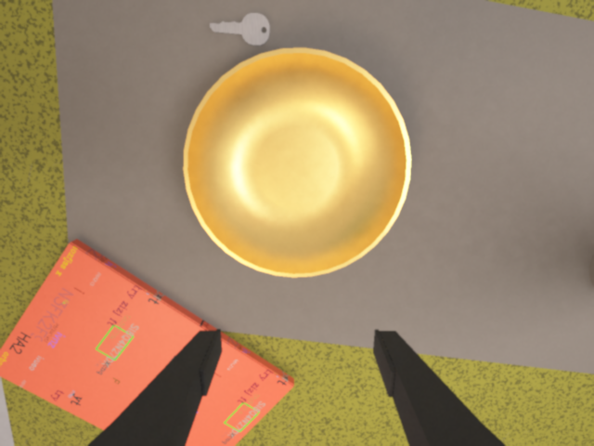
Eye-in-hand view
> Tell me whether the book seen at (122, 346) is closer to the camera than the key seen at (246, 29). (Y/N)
N
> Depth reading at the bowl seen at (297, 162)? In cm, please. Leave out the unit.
25.5
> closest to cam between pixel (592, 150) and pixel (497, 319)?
pixel (592, 150)
